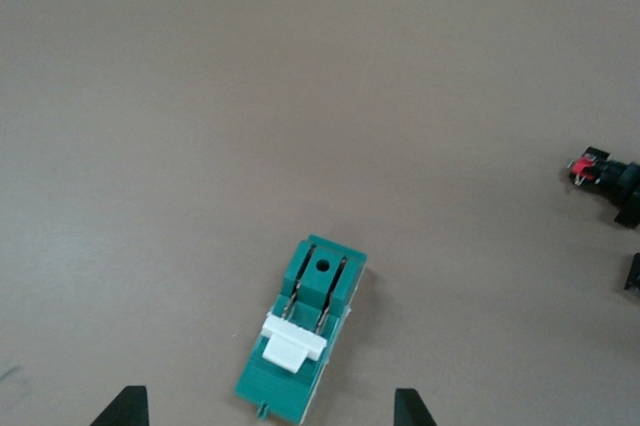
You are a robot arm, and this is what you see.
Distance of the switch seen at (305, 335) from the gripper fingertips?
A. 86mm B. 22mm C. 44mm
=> A. 86mm
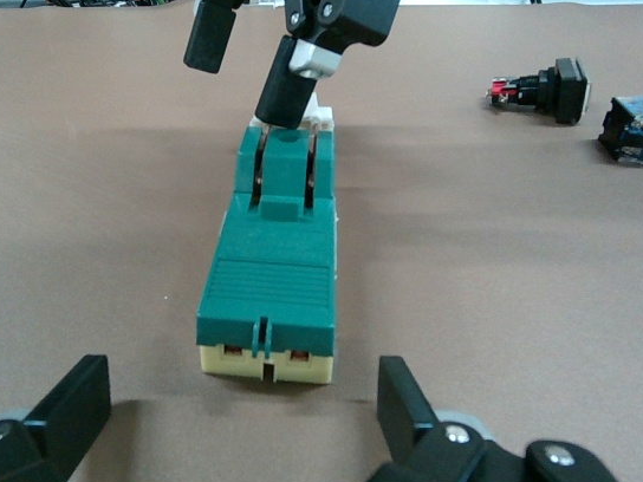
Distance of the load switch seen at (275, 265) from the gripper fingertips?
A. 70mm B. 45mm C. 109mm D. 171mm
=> B. 45mm
